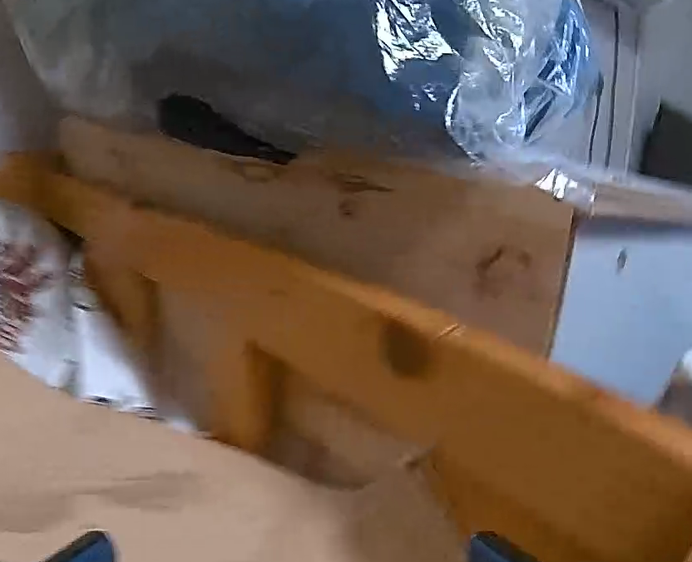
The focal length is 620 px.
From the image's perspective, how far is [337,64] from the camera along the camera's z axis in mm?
260

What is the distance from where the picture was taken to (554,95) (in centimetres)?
27.2

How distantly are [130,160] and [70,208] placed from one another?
12.2 centimetres

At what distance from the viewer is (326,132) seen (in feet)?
0.927

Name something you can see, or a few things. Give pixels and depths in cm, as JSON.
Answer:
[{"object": "wooden side board", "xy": [451, 398], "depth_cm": 24.6}]

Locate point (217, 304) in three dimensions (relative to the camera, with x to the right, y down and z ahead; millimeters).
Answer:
(-82, 14, 392)

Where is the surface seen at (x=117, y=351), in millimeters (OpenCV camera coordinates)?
(-184, 53, 477)

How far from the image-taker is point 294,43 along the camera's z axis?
0.894 feet

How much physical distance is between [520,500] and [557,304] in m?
0.082

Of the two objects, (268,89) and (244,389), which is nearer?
(268,89)

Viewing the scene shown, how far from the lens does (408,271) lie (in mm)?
309

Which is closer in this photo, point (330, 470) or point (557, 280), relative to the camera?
point (557, 280)

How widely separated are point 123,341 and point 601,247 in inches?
15.04

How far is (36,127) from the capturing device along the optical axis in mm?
795

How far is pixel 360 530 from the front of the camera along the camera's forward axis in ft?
1.027

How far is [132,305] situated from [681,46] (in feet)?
5.893

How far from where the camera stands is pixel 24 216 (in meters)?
0.621
